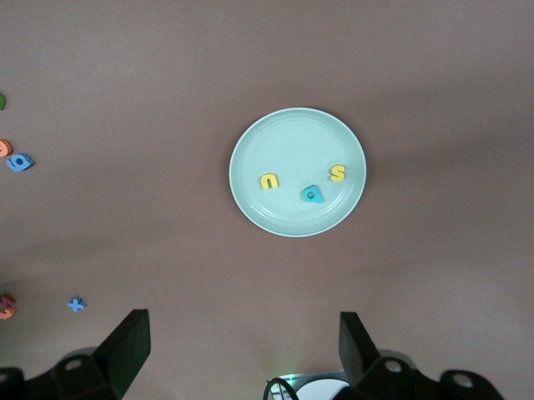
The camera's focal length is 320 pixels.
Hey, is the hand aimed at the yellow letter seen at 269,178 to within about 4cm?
No.

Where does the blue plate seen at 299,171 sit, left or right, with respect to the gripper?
Right.

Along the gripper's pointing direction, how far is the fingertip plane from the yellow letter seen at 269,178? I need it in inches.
13.2in.

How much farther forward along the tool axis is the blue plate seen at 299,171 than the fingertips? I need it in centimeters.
33.5cm.

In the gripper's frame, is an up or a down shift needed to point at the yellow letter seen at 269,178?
Up.

